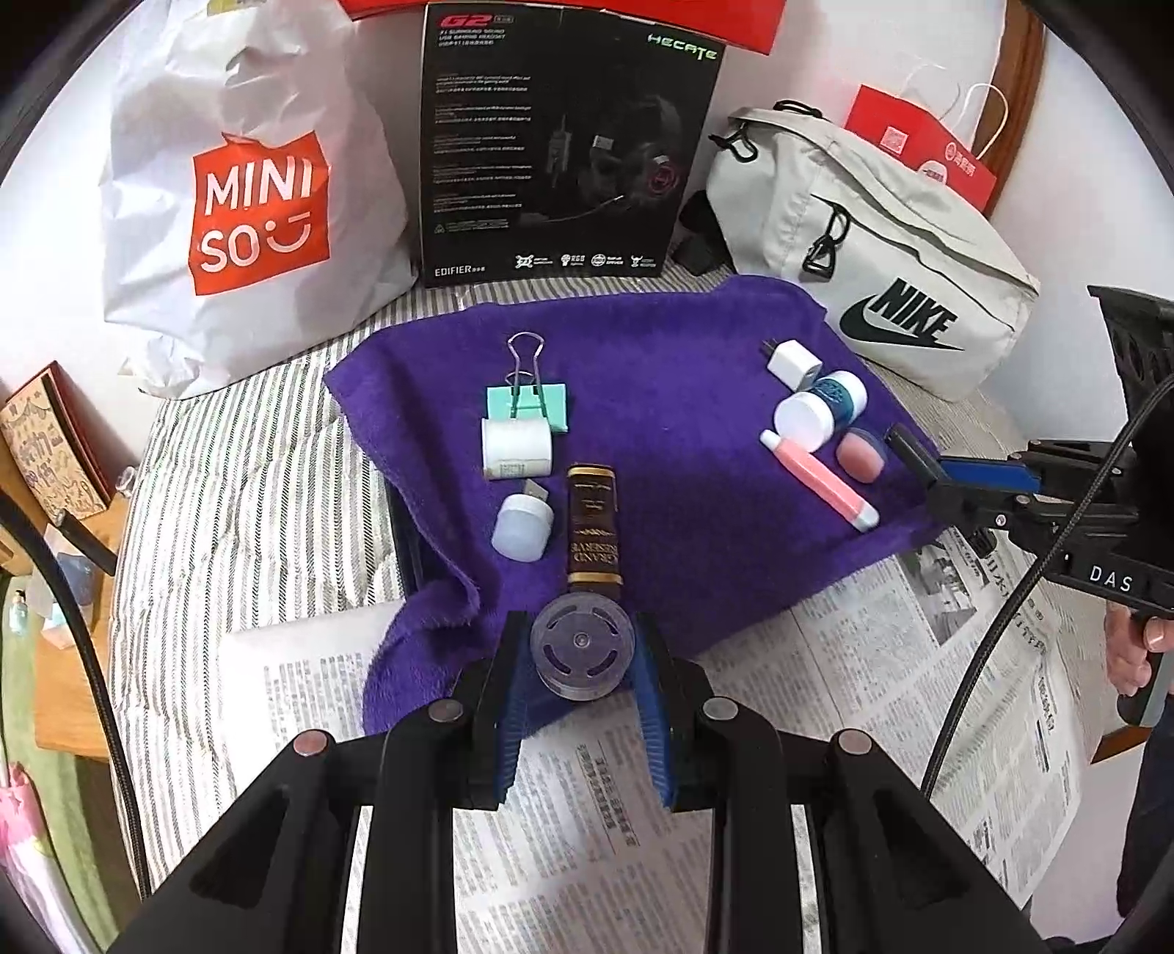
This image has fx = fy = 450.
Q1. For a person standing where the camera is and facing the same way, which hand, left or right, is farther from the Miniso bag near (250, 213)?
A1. right

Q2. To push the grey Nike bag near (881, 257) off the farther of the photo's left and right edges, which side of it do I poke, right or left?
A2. right

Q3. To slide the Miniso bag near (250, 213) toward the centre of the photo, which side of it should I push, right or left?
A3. left

